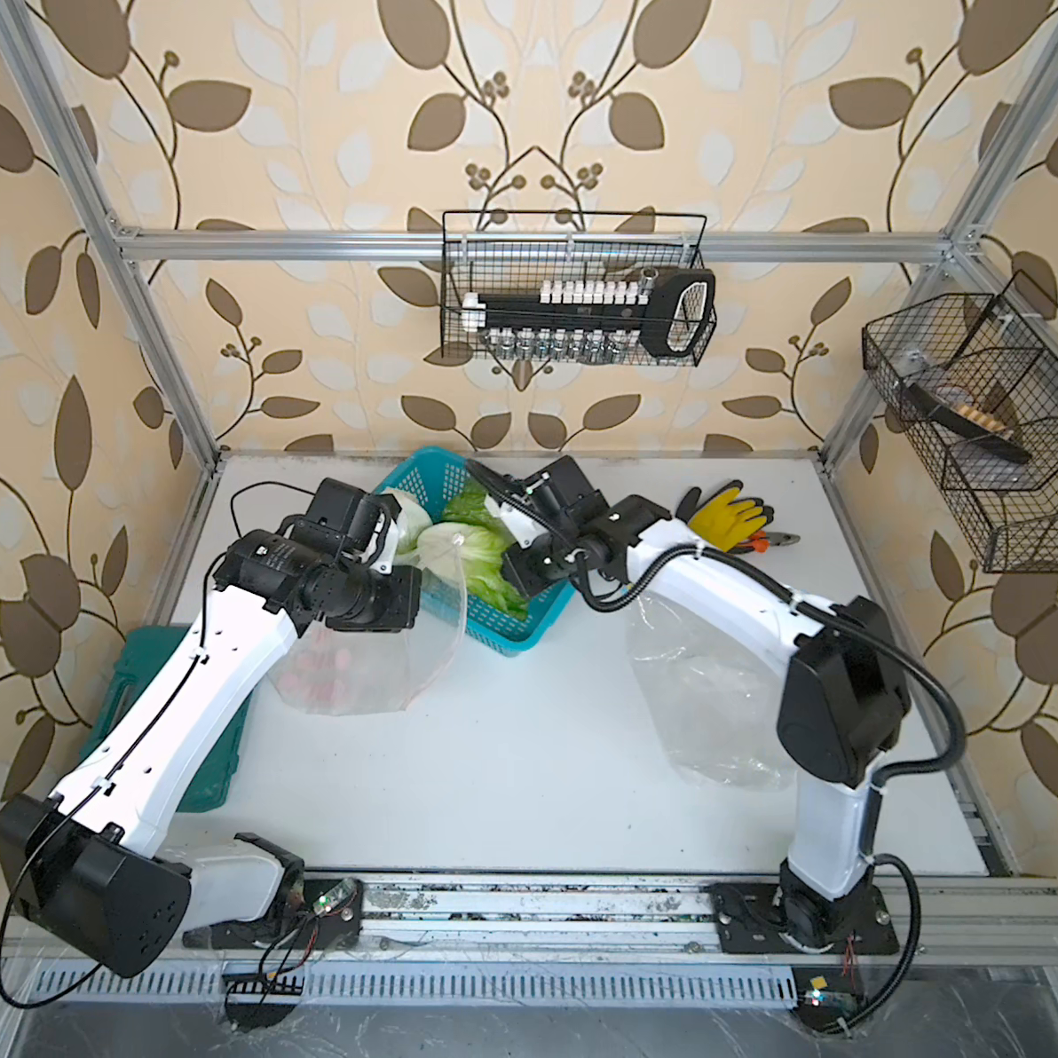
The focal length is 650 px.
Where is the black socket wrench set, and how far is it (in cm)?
(664, 313), 85.5 cm
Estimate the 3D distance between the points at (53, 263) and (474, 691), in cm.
80.5
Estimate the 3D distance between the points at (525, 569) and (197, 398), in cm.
74.1
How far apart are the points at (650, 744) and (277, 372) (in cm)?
84.2
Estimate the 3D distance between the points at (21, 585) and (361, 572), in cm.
46.6
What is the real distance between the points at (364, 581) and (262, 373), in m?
0.651
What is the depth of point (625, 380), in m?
1.143
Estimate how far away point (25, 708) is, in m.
0.791
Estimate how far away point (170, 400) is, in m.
1.147
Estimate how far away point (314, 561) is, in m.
0.518
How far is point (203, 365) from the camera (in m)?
1.131
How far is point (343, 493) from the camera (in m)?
0.580
